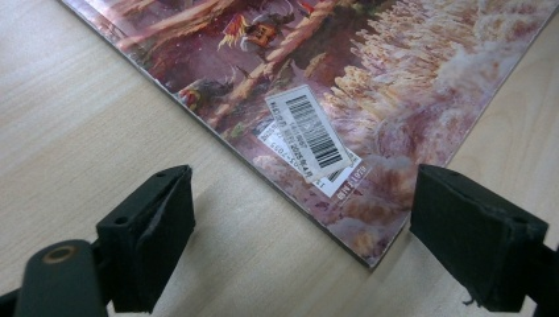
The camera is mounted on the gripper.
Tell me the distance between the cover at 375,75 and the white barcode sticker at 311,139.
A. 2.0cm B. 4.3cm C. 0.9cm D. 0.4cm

B

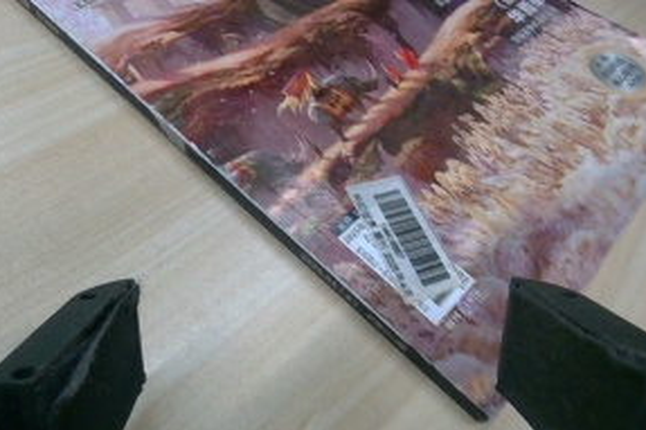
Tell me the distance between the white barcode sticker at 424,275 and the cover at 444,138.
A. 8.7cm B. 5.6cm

B

